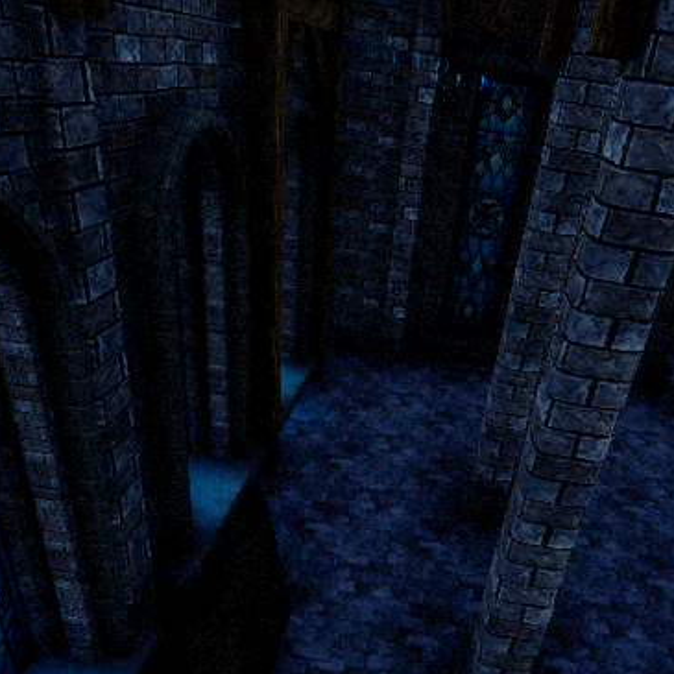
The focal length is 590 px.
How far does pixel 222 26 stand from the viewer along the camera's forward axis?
613 centimetres

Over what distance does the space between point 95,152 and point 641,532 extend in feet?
25.7

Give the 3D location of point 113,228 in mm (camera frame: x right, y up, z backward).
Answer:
(-1560, 742, -4700)

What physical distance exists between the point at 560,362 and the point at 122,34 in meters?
3.69

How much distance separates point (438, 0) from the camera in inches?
390

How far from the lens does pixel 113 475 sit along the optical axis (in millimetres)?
4929

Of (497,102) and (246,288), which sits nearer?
(246,288)

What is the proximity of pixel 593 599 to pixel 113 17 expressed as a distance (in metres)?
7.25

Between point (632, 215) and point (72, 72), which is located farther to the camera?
point (72, 72)

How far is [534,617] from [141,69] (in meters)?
5.12

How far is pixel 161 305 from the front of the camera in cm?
511

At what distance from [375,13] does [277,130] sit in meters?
4.78

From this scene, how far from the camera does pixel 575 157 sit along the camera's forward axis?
5.88 meters

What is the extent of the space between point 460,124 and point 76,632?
948 cm

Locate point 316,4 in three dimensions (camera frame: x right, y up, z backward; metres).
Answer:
(-0.15, 3.94, -7.83)

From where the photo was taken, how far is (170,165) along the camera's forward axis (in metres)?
4.92

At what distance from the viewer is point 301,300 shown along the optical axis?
1001 centimetres

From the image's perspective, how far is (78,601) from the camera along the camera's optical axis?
469cm

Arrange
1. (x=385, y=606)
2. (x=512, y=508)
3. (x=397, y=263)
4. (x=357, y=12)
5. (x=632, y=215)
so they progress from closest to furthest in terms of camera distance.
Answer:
1. (x=632, y=215)
2. (x=512, y=508)
3. (x=385, y=606)
4. (x=357, y=12)
5. (x=397, y=263)

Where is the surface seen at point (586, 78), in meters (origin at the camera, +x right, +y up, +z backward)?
(2.38, 2.40, -5.62)

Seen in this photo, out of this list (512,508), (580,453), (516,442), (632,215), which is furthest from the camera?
(516,442)

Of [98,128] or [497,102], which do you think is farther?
[497,102]

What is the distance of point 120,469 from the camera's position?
503 centimetres
